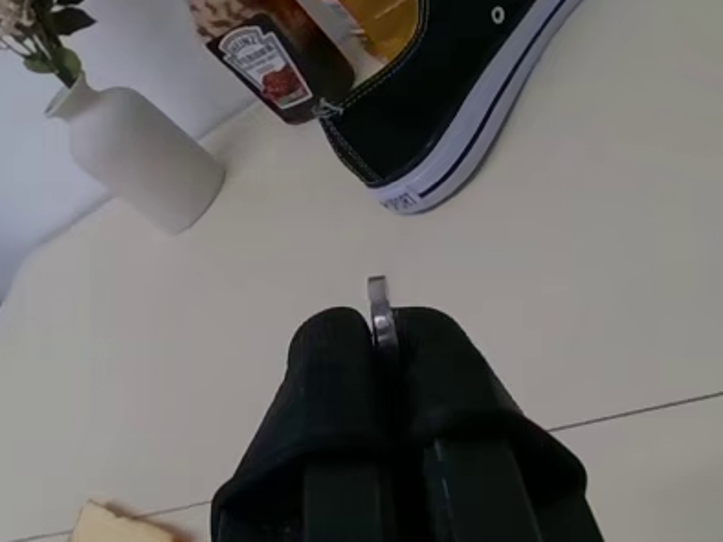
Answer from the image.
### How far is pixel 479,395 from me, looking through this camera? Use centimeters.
It's roughly 7.1 centimeters from the lens.

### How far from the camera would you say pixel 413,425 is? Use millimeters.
Roughly 70 millimeters.

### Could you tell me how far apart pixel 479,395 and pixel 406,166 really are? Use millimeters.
I get 307 millimeters.

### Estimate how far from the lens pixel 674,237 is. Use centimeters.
About 28.0 centimeters.

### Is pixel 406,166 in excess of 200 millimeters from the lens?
yes

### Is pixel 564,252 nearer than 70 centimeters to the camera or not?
yes

